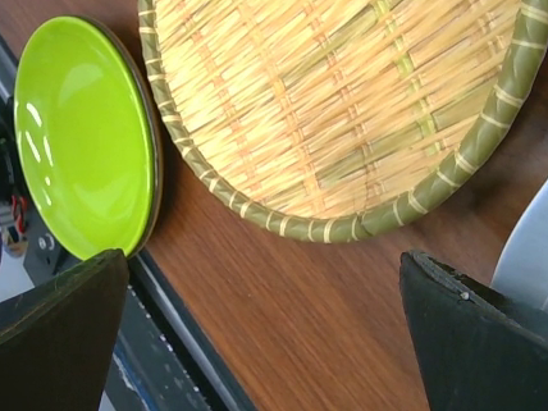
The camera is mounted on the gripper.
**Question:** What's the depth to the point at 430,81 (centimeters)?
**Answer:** 16.1 cm

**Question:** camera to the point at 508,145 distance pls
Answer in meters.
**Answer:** 0.164 m

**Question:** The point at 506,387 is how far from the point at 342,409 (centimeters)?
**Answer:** 16.9 cm

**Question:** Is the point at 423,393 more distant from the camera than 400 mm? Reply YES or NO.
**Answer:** NO

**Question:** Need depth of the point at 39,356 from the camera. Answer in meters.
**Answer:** 0.092 m

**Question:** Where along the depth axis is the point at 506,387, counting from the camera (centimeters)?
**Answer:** 8.5 cm

